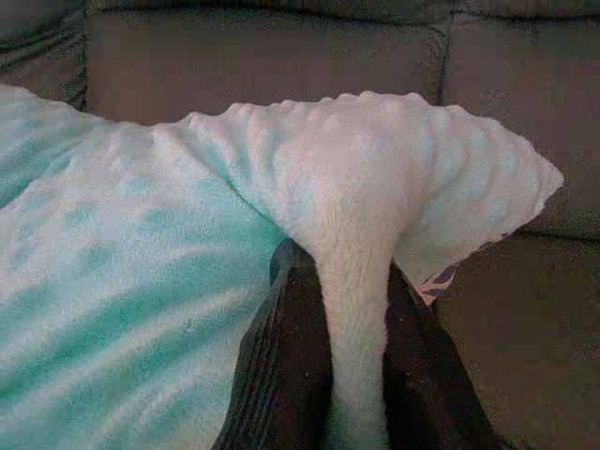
### Taking depth into account, what's the distance between pixel column 65, row 32 and pixel column 522, row 328? Round it.
Approx. 0.74 m.

### Is the separation between pixel column 54, row 354 and the camera under 0.038 m?
No.

### i need the depth for pixel column 374, row 231
Round it.
Approx. 0.07 m.

### Which of these two is further from the camera: pixel column 462, row 370, pixel column 522, row 328?
Pixel column 522, row 328.

### depth of pixel column 65, row 32
Round it.
Approx. 0.57 m.

### Which object, pixel column 348, row 24 or pixel column 521, row 298, has more distance to the camera?
Pixel column 348, row 24.

### Not the pixel distance, the real one: how far is pixel column 462, row 370 from pixel column 348, row 24? Round it.
Approx. 0.55 m.

